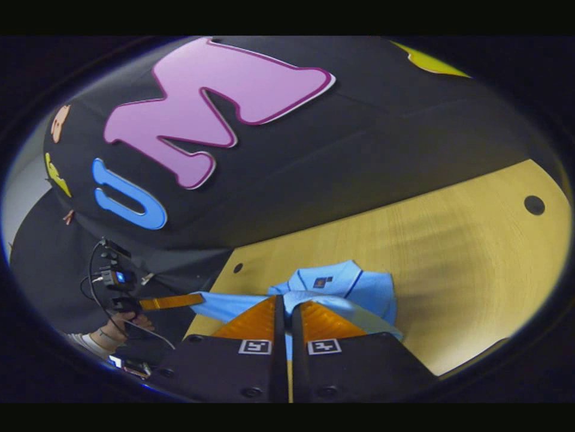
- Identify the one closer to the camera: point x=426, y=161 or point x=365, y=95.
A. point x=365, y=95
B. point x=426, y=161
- A
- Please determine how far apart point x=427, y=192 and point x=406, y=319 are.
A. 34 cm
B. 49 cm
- A
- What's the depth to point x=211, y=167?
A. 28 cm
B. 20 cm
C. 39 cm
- C
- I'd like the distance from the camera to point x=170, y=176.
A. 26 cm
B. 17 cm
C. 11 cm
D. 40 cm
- D
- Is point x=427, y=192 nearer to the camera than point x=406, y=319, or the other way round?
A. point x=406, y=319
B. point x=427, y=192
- A
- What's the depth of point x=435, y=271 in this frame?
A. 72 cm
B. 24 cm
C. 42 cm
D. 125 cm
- B
